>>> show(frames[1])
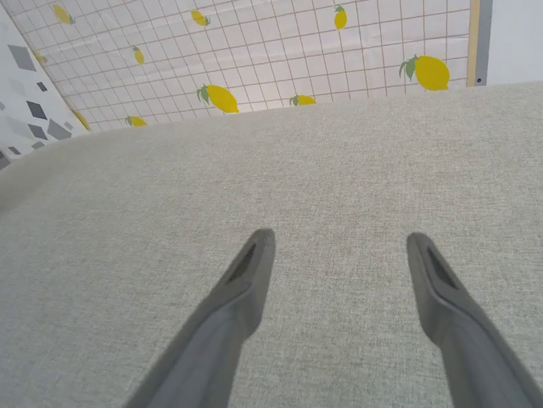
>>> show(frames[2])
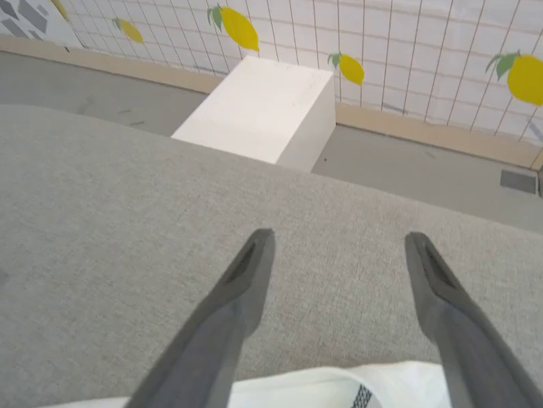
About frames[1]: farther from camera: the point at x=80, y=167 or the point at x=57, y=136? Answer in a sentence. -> Of the point at x=80, y=167 and the point at x=57, y=136, the one sitting further away is the point at x=57, y=136.
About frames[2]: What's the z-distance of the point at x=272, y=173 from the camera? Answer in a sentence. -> In camera coordinates, the point at x=272, y=173 has a depth of 27.9 centimeters.
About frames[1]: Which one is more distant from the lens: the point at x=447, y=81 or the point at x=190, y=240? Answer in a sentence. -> Comparing how far the point at x=447, y=81 and the point at x=190, y=240 are from the camera, the farther is the point at x=447, y=81.
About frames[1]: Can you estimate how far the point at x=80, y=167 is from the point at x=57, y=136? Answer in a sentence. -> The point at x=80, y=167 lies at a distance from the point at x=57, y=136 of about 110.8 centimeters.
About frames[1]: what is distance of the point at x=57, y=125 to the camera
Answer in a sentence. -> The z-distance from the camera to the point at x=57, y=125 is 132.2 centimeters.
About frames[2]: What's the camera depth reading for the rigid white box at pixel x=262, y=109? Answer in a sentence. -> The distance from the camera to the rigid white box at pixel x=262, y=109 is 67.6 centimeters.
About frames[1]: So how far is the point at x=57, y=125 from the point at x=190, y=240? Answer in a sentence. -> The distance from the point at x=57, y=125 to the point at x=190, y=240 is 132.6 centimeters.
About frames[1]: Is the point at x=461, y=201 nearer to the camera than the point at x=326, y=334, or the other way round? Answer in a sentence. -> Comparing the point at x=326, y=334 with the point at x=461, y=201, the nearer to the camera is the point at x=326, y=334.
